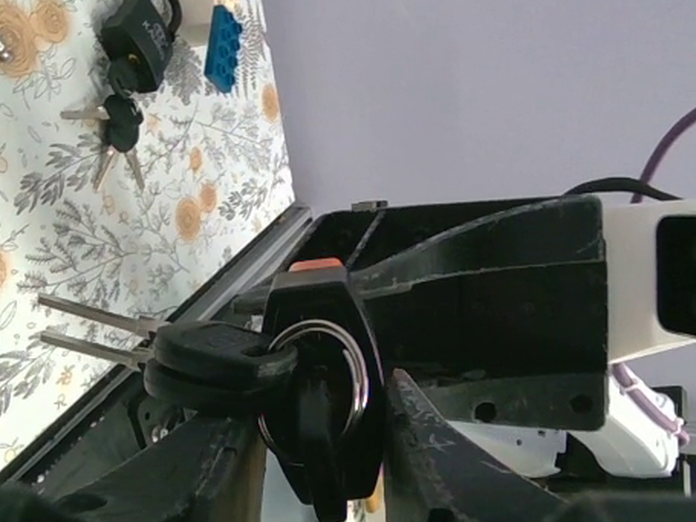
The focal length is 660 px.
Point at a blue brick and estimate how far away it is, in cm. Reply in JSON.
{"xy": [222, 40], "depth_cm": 54.4}
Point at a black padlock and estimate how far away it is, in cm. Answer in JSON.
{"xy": [136, 32], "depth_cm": 47.2}
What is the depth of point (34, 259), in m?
0.421
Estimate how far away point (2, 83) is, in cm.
39.4
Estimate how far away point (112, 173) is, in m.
0.491
